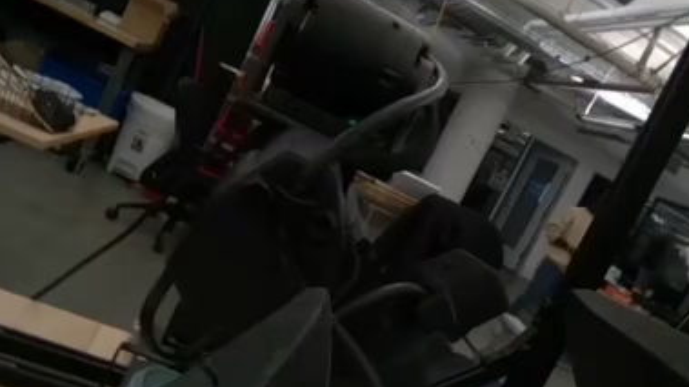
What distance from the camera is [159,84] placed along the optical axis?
4425mm

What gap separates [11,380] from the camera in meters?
0.602

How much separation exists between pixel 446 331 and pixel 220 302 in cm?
11.5

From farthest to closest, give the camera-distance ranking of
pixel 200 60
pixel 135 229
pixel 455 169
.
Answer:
pixel 455 169 > pixel 200 60 > pixel 135 229

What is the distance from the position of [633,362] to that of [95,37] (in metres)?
4.656

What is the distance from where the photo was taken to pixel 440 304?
281 millimetres

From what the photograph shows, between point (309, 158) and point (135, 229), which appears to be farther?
point (135, 229)

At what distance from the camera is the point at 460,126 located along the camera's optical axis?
17.815 ft

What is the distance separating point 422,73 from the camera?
28.4 cm

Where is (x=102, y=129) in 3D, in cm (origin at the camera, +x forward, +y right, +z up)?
(212.2, -82.9, 21.7)

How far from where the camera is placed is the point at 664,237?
492.6cm

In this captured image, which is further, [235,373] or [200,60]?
[200,60]

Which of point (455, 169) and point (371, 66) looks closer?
point (371, 66)

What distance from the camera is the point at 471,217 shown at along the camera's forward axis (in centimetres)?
227.8

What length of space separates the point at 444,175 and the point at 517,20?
4.951ft

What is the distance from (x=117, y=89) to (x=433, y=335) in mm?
4337

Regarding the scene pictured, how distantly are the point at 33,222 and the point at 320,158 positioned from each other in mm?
3325

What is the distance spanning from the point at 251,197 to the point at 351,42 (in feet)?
0.316

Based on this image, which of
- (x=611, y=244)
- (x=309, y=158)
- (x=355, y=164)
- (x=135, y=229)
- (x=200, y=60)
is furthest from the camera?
(x=200, y=60)

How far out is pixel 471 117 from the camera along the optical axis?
5429 millimetres

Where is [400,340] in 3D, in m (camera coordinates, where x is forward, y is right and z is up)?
(0.273, 0.027, -0.069)

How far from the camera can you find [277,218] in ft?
0.714

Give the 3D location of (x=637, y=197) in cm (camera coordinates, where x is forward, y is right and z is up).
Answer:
(64.0, 33.2, -0.4)
